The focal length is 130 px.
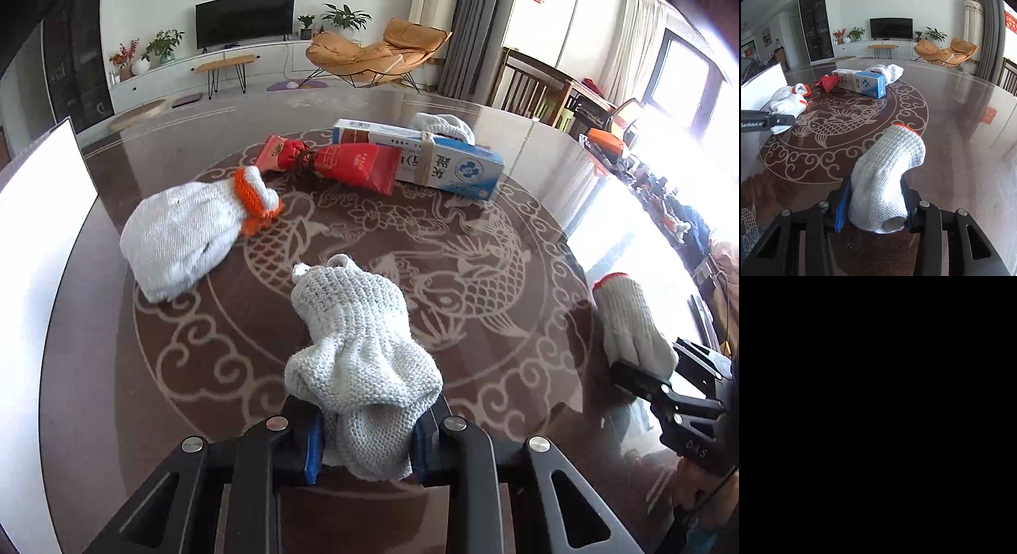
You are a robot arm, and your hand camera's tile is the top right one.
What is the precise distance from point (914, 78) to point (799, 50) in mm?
4677

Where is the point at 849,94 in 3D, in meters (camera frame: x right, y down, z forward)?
(-0.059, -0.090, 0.252)

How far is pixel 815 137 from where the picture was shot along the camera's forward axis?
173 mm

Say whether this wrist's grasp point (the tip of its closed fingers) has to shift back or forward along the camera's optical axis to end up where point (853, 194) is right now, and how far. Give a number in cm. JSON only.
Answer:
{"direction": "back", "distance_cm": 3.7}

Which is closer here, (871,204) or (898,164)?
(871,204)

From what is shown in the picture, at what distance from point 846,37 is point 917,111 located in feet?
10.032

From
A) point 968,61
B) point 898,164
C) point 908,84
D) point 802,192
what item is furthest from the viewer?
point 968,61

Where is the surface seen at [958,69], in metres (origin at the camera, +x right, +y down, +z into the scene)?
(1.238, -1.078, 1.520)

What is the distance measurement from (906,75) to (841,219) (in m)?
0.349

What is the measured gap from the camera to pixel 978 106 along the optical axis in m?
0.222

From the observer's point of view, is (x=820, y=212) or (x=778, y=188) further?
(x=778, y=188)

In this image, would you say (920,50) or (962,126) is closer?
(962,126)

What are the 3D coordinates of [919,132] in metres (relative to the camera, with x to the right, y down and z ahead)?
(0.055, -0.008, 0.171)

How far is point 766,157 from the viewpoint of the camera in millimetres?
151

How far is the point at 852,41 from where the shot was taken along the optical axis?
7.535ft

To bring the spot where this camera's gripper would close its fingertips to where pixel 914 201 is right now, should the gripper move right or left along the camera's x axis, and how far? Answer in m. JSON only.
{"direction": "right", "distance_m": 0.029}

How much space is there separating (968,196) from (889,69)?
257mm

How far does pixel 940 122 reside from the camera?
0.184 m

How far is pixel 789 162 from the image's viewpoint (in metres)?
0.144

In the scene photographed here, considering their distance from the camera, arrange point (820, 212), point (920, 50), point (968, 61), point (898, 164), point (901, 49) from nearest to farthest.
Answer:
1. point (820, 212)
2. point (898, 164)
3. point (920, 50)
4. point (968, 61)
5. point (901, 49)

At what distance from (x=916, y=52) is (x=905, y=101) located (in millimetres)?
1667

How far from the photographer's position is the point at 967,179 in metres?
0.119

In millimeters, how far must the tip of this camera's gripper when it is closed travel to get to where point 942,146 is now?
95

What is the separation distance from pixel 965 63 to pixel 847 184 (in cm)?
273.0

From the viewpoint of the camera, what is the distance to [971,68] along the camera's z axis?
5.712 ft

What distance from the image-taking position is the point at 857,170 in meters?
0.105

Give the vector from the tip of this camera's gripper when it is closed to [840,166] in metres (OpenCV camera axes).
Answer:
(-0.039, -0.011, 0.013)
